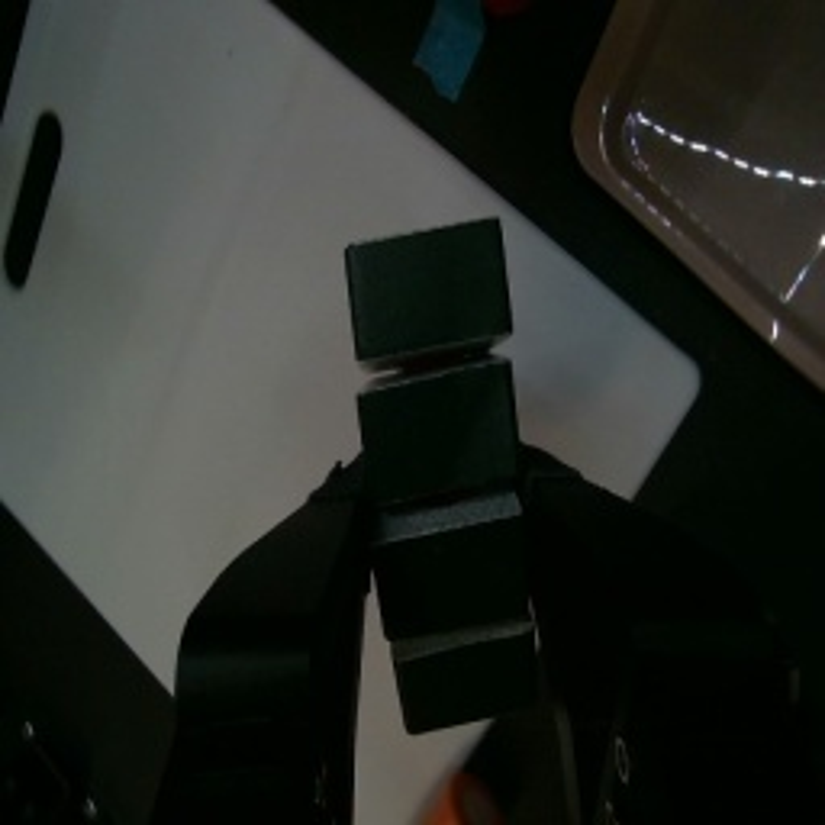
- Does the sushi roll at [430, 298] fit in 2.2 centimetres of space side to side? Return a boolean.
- false
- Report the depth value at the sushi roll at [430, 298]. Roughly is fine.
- Approximately 11 centimetres.
